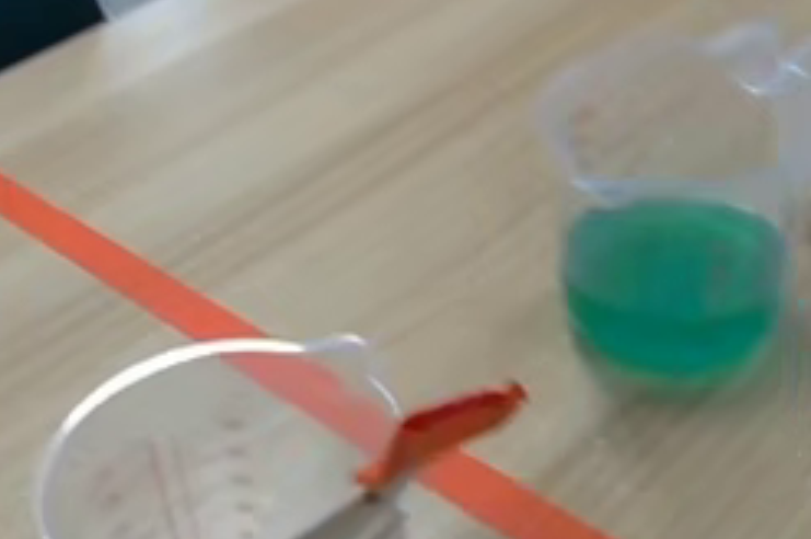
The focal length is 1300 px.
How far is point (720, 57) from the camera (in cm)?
44.2
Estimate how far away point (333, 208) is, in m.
0.548
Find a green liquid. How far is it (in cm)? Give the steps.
Pixel: (671, 281)
Opposite edges: (566, 294), (779, 294)
Size in pixels = 779 − 566 = 213 px
Actual size ≈ 7.0 cm
Distance from the camera = focal length × actual size ÷ size in pixels = 1300 × 7.0 ÷ 213 = 42.7 cm
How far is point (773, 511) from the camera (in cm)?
38.9
